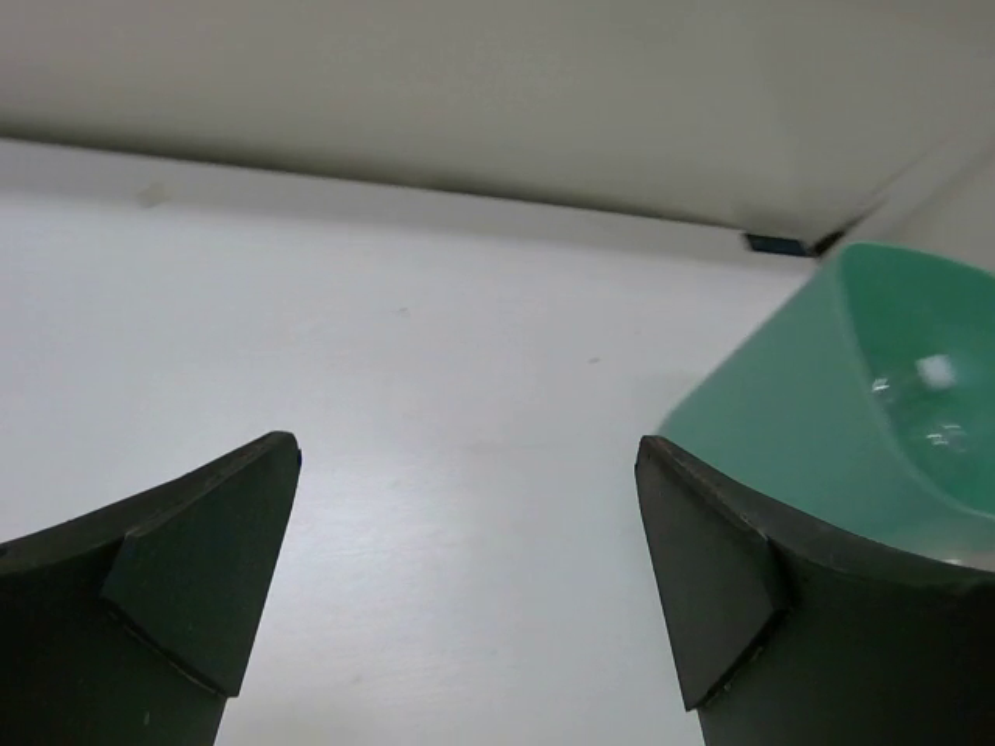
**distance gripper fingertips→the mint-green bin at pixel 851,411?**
About 0.309 m

